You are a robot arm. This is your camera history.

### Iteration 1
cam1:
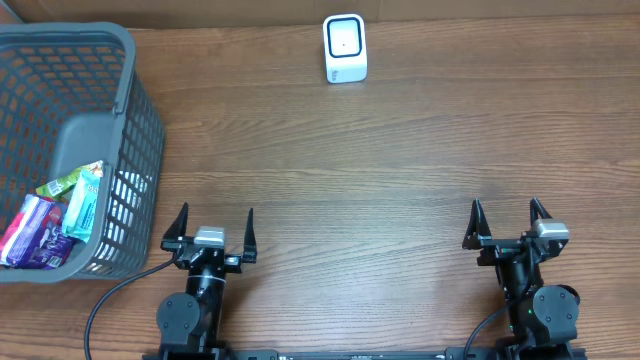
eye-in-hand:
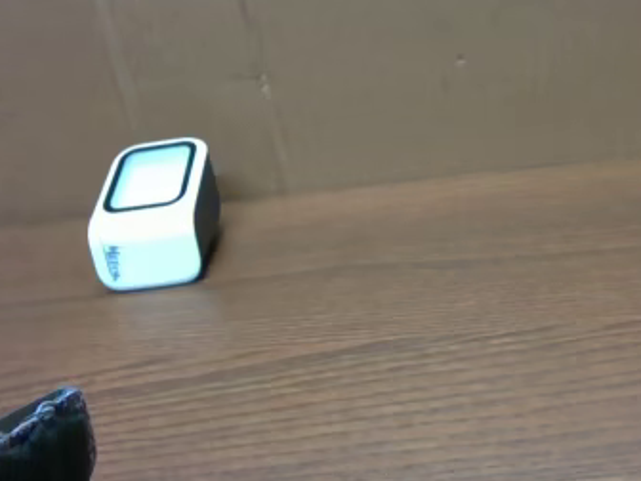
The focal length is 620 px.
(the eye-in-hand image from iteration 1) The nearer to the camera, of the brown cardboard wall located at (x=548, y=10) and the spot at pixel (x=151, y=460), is the spot at pixel (x=151, y=460).

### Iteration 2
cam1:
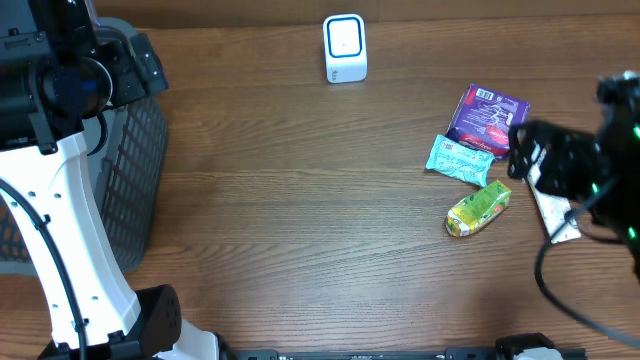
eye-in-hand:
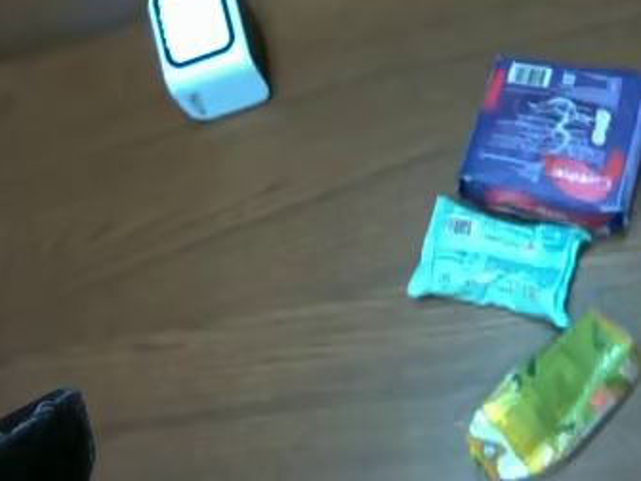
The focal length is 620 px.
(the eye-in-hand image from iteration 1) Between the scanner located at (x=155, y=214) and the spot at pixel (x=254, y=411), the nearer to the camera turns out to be the spot at pixel (x=254, y=411).
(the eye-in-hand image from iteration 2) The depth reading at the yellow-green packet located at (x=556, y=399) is 41 centimeters.
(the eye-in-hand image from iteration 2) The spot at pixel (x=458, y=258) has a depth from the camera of 47 centimeters.
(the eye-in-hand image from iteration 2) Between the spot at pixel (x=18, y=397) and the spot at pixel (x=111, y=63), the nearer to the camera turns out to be the spot at pixel (x=18, y=397).
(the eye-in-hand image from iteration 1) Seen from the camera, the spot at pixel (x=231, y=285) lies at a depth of 52 centimeters.
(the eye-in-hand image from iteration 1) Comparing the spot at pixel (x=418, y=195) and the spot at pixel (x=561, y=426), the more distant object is the spot at pixel (x=418, y=195).
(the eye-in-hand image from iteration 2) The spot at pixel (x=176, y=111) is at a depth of 67 centimeters.
